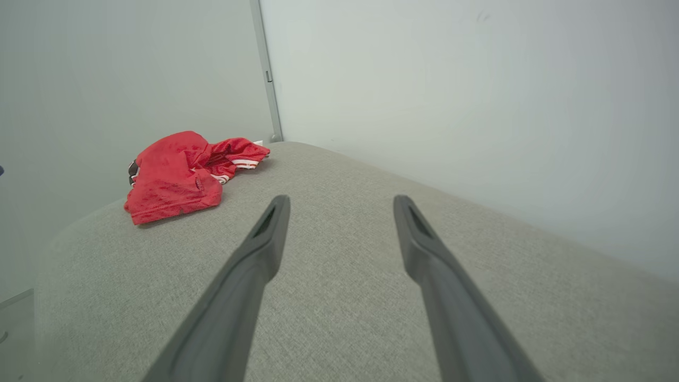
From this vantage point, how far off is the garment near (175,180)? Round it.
About 15 inches from the camera.
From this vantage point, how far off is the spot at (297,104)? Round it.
About 34 inches from the camera.
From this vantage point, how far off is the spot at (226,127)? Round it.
About 34 inches from the camera.
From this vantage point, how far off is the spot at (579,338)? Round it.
About 8 inches from the camera.
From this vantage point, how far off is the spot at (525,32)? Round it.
About 16 inches from the camera.
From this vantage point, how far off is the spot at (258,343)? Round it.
About 9 inches from the camera.
